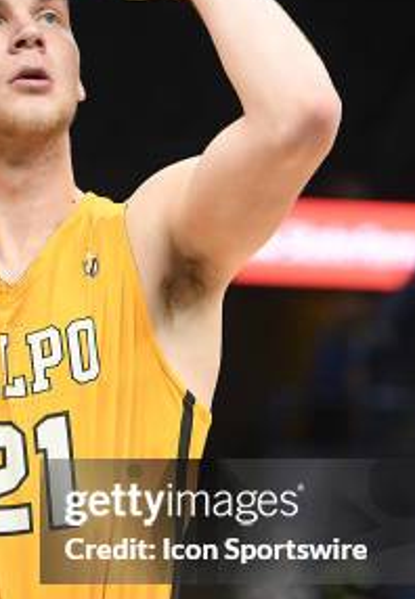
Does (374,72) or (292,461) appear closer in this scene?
(292,461)

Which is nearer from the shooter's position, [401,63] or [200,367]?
[200,367]

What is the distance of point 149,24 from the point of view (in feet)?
134

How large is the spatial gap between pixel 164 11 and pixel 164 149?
291 centimetres

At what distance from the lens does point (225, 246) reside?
582 centimetres

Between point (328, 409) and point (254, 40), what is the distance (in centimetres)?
2733

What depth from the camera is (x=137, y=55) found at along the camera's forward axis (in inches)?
1595

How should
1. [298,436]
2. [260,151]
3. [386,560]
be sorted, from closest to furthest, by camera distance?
[260,151], [386,560], [298,436]

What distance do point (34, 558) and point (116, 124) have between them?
33303 mm

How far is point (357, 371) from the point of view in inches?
1342

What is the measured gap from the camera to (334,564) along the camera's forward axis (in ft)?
25.8

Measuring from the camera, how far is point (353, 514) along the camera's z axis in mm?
7525

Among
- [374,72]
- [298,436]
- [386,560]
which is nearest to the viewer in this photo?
[386,560]

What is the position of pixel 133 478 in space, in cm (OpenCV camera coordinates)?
(-11, 26, 585)

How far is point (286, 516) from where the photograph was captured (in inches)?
270

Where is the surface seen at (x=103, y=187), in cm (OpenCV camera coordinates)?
(-95, -102, 3726)

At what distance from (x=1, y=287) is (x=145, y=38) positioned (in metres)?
34.8

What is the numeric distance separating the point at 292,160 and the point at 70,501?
589 mm

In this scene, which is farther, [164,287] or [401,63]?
[401,63]

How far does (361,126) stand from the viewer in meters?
39.4

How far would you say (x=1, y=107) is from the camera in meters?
5.93

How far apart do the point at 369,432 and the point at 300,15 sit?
8.99m

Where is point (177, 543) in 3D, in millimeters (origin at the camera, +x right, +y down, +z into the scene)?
(-44, 355, 5944)
